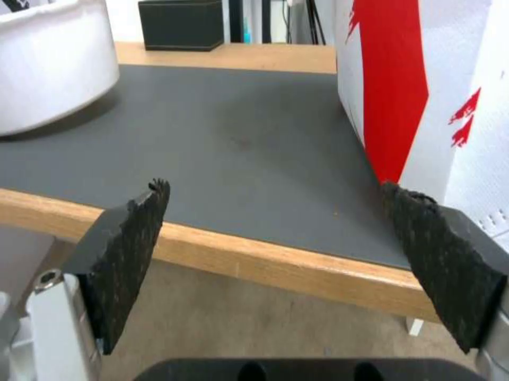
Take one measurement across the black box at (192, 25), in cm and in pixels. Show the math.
True size ≈ 22.4 cm
Endpoints: (142, 25), (222, 25)
Size in pixels = 222 - 142 = 80 px
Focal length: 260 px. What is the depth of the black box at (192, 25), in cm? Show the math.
Distance from the camera = focal length · true size / size in pixels = 260 · 22.4 / 80 = 72.8 cm
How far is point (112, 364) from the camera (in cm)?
93.2
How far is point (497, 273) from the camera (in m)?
0.071
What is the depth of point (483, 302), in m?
0.074
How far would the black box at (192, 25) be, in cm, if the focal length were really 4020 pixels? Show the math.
Distance from the camera = focal length · true size / size in pixels = 4020 · 22.4 / 80 = 1125.6 cm
